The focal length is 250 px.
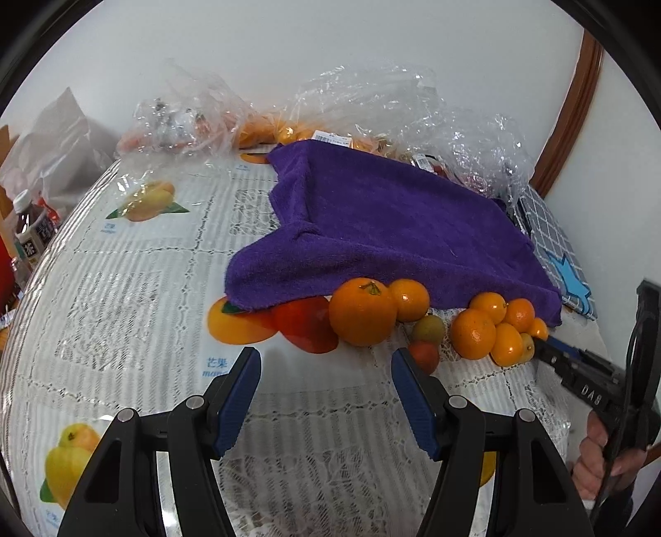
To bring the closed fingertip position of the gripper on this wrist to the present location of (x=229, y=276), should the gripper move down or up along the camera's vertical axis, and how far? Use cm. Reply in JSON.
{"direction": "up", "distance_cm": 4.1}

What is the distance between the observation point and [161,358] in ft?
0.389

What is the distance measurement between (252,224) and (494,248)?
31.3 cm

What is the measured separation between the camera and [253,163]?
282 mm

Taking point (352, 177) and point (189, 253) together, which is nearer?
point (189, 253)

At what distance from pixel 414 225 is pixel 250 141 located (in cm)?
25.2

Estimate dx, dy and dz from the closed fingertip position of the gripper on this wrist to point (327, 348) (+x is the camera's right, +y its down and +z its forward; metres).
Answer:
(0.001, 0.003, 0.023)

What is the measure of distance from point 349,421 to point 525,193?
55.5 cm

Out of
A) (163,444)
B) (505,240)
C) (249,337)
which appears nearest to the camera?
(163,444)

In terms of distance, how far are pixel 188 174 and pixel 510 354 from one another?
367 mm

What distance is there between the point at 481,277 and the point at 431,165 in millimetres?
268

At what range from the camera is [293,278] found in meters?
0.163

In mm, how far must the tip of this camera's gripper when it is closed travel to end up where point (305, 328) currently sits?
32

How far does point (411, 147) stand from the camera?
35.7cm

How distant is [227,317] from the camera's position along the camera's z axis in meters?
0.147

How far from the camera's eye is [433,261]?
6.98 inches

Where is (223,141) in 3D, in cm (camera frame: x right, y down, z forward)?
(-12.8, -18.0, 25.9)

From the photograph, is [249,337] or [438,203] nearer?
[249,337]

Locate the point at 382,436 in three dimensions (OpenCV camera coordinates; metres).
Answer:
(0.032, 0.085, 0.124)

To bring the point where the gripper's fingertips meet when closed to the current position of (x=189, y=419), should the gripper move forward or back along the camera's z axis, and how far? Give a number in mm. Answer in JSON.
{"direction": "back", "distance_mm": 68}

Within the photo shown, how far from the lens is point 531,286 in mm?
207

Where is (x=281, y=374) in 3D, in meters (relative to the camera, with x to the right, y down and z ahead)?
(-0.025, 0.049, 0.135)

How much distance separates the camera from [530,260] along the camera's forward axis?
273 mm

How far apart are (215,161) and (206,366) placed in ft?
0.808

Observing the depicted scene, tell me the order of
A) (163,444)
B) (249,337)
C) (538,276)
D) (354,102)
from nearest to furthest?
(163,444)
(249,337)
(538,276)
(354,102)

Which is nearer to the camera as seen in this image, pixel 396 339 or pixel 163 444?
pixel 163 444

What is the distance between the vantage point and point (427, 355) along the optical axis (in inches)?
5.73
